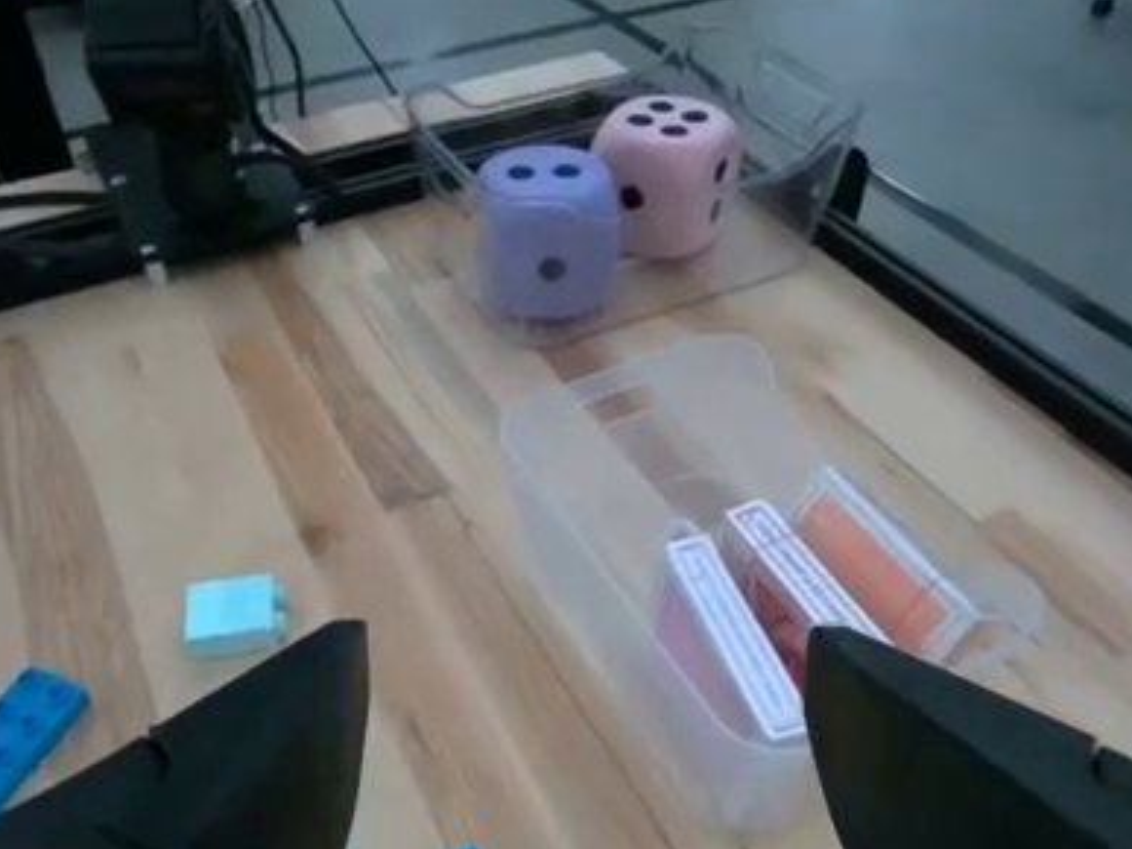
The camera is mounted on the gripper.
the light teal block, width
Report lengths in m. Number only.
0.044
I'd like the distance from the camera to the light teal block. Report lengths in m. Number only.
0.424
